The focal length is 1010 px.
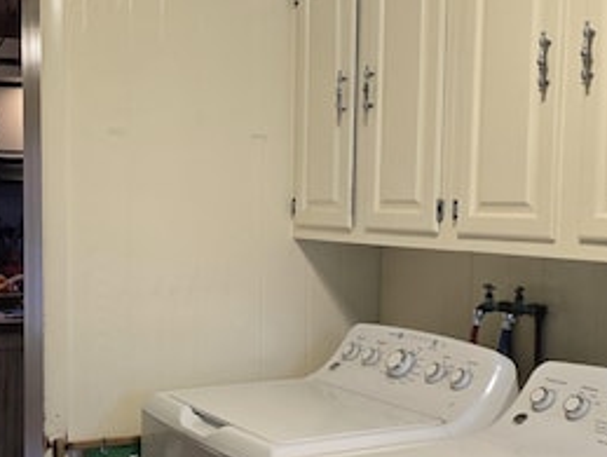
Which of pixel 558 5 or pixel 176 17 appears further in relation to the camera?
pixel 176 17

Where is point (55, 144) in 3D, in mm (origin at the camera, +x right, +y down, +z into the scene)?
(-607, -206, 2427)

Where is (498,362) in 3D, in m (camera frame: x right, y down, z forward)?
(0.39, 0.28, 2.11)

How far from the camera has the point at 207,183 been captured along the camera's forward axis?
104 inches

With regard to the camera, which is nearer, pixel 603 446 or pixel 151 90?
pixel 603 446

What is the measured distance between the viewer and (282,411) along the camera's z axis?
2189 mm

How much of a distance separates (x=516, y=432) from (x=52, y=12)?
1.44 metres

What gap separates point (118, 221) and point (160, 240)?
127mm

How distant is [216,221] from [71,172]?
0.42 metres

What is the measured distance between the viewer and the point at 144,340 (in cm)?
257

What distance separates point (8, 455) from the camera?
382 cm

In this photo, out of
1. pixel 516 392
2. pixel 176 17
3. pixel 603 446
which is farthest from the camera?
pixel 176 17

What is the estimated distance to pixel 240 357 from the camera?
8.91 feet

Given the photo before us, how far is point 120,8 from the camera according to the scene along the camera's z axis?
2519 millimetres

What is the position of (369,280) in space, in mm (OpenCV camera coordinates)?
(182, 149, 2921)

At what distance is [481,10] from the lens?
2109 mm

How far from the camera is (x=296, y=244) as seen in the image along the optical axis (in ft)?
9.15

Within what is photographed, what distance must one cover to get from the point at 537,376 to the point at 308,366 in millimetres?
950

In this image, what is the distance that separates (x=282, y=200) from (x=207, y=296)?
34cm

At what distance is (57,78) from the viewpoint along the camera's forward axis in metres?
2.43

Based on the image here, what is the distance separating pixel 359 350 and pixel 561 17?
94 centimetres

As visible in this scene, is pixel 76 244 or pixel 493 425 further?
pixel 76 244

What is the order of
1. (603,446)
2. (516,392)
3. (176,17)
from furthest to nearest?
1. (176,17)
2. (516,392)
3. (603,446)
